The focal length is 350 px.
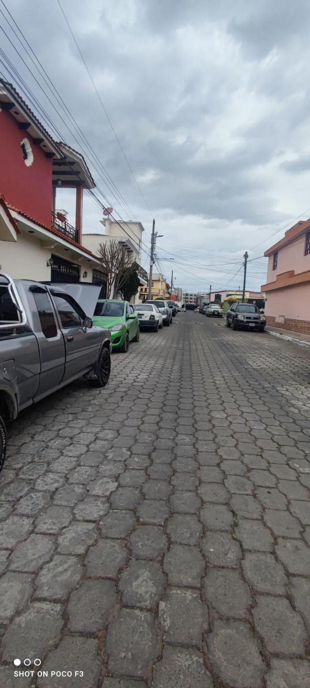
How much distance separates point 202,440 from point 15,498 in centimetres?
205

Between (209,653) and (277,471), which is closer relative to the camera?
(209,653)

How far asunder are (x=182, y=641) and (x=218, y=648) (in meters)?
0.16

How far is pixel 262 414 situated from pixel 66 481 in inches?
121

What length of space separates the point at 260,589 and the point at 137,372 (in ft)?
19.1

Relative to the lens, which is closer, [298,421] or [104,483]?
[104,483]

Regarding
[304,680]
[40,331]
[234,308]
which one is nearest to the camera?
[304,680]

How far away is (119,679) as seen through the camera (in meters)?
1.48

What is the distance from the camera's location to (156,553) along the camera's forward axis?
7.20 feet

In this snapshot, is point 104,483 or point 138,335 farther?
point 138,335

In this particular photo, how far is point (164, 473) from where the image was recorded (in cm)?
321

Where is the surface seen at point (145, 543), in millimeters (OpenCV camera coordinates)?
(-61, 1297, 2283)

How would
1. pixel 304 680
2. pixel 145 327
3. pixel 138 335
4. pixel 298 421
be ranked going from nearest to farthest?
pixel 304 680 < pixel 298 421 < pixel 138 335 < pixel 145 327

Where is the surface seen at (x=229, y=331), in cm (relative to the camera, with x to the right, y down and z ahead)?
(420, -69, 1991)

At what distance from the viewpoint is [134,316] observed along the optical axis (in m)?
10.8

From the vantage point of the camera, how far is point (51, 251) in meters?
13.4

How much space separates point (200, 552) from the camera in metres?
2.22

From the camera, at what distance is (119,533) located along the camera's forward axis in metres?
2.37

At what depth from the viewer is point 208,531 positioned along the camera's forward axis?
2416mm

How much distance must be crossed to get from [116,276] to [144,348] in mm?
10876

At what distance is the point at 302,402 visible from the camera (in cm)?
580

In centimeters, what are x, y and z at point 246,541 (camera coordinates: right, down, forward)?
(61, 131, 233)

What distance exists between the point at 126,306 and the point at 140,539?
8872 mm
